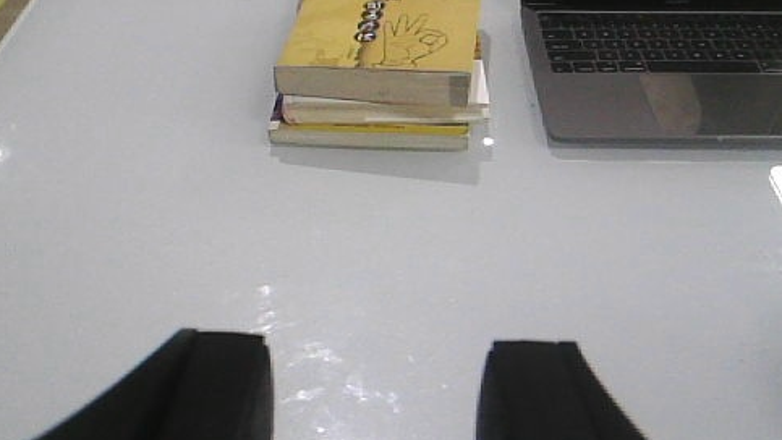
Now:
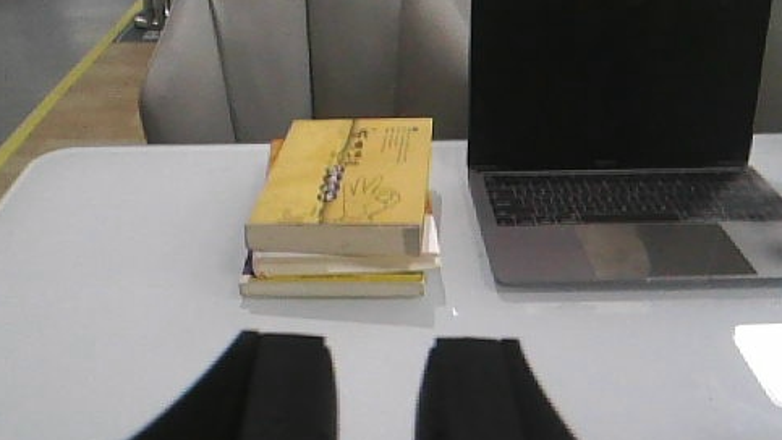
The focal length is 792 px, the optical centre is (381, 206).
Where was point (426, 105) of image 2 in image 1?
out of view
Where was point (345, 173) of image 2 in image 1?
[386, 10]
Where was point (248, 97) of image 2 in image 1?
out of view
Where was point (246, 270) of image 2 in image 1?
[275, 116]
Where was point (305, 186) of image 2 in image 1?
[340, 24]
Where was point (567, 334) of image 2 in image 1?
[624, 197]
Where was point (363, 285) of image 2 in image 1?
[402, 136]
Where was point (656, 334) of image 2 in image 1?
[723, 200]
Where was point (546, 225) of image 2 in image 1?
[607, 73]
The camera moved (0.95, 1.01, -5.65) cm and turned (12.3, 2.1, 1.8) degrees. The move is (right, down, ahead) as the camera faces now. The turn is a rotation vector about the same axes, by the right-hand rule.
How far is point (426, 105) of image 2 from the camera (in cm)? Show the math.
In image 1: out of view, so can't triangulate
Depth ~ 112.7 cm
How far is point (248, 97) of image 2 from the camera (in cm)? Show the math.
In image 1: out of view, so can't triangulate
Depth ~ 114.8 cm
